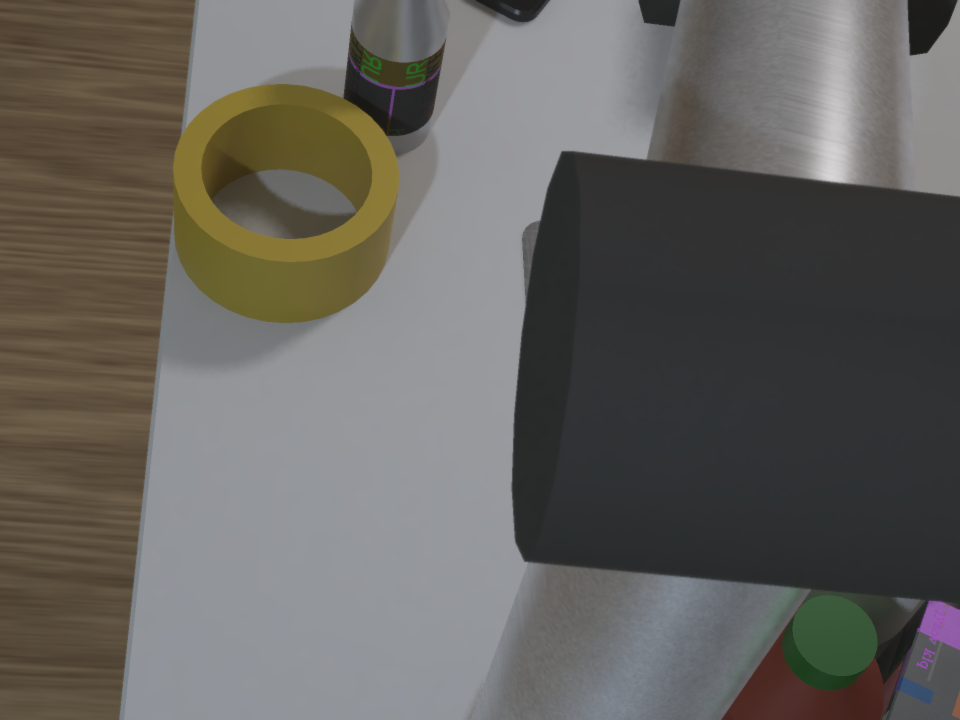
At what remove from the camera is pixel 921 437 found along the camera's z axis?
25.9cm

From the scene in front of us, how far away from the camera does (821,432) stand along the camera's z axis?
0.258 metres

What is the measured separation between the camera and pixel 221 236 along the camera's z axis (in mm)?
777

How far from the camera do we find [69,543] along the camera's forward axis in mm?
1602

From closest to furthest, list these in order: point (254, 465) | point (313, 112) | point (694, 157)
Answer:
point (694, 157) → point (254, 465) → point (313, 112)

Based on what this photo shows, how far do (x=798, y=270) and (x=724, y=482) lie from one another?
3.3 cm

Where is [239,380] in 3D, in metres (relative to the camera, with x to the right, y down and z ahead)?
(-0.106, 0.009, 0.796)

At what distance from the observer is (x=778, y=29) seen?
34.0cm

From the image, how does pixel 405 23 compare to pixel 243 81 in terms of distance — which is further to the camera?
pixel 243 81

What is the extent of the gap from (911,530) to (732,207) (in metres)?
0.055

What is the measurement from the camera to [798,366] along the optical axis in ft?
0.843

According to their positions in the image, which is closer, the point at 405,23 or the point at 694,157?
the point at 694,157

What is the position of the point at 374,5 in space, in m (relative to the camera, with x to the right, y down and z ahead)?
(-0.047, -0.158, 0.803)

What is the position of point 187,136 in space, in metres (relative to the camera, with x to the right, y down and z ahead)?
(-0.131, -0.100, 0.804)

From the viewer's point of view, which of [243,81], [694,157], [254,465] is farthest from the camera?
[243,81]

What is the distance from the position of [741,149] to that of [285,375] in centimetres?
51.6

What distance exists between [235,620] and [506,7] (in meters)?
0.366

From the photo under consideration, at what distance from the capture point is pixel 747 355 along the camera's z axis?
0.841ft

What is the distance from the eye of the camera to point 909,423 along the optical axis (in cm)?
25.8

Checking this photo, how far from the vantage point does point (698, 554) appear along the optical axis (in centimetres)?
27.1

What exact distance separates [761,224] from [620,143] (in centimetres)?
64.1

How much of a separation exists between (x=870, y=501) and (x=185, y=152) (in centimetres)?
58.0

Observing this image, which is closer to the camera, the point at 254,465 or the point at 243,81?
the point at 254,465
